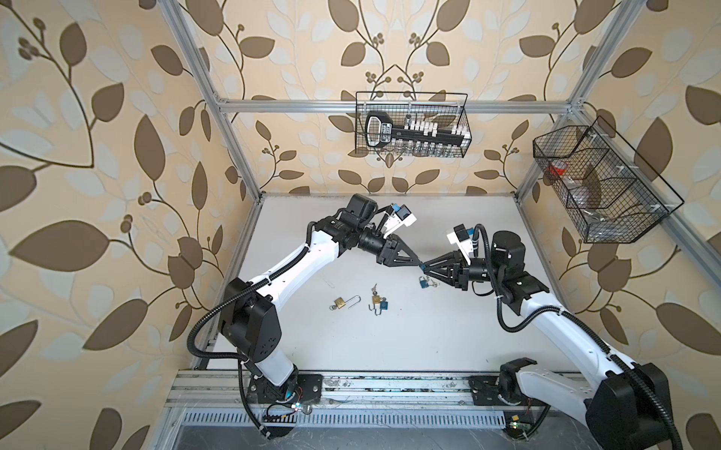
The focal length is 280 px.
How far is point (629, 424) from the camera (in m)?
0.389
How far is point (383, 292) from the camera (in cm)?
94.4
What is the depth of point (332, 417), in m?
0.716
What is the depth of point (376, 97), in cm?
92.9
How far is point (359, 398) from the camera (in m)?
0.742
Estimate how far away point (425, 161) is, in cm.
113.2
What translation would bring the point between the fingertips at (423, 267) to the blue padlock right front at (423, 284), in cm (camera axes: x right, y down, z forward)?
4.6, 9.7, 25.1
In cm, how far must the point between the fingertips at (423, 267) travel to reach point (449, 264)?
7.1
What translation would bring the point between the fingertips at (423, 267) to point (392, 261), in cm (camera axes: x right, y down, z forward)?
-8.1, -2.1, -4.1
